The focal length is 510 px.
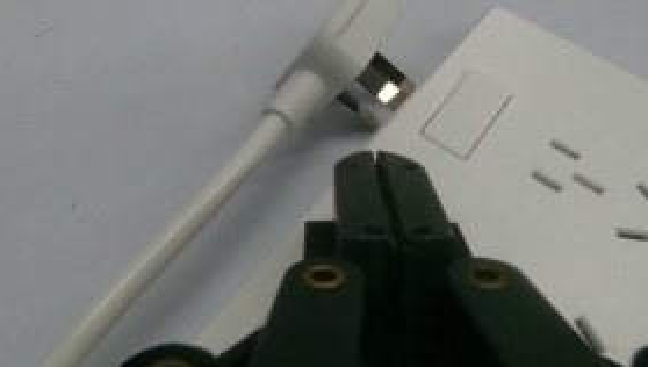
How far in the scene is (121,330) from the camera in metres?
0.13

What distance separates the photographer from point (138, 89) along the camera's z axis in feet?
0.54

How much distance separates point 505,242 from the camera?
11.8 cm

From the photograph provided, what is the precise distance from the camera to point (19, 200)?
14.1 cm

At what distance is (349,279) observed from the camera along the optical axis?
7.0cm

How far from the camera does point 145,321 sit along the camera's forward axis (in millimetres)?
128

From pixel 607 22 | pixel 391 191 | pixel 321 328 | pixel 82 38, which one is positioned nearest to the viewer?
pixel 321 328

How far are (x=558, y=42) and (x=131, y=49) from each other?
5.58 inches

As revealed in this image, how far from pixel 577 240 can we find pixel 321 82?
77 millimetres

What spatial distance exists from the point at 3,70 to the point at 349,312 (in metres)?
0.16

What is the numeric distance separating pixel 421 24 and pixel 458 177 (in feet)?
0.29

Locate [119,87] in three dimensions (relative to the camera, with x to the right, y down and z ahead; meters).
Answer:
(-0.067, -0.032, 0.165)

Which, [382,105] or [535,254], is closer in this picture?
[535,254]

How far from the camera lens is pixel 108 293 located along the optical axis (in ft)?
0.36

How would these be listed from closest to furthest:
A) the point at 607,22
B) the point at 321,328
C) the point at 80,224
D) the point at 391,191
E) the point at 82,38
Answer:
1. the point at 321,328
2. the point at 391,191
3. the point at 80,224
4. the point at 82,38
5. the point at 607,22

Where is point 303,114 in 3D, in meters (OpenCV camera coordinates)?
(-0.006, -0.019, 0.139)

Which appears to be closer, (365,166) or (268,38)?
(365,166)

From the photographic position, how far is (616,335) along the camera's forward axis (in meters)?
0.11

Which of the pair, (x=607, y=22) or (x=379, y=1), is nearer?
(x=379, y=1)

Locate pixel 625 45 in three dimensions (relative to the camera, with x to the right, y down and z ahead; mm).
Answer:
(118, -54, 195)

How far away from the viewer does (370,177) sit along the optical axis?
3.80 inches

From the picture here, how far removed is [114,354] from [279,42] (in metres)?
0.11

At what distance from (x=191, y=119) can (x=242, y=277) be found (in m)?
0.06
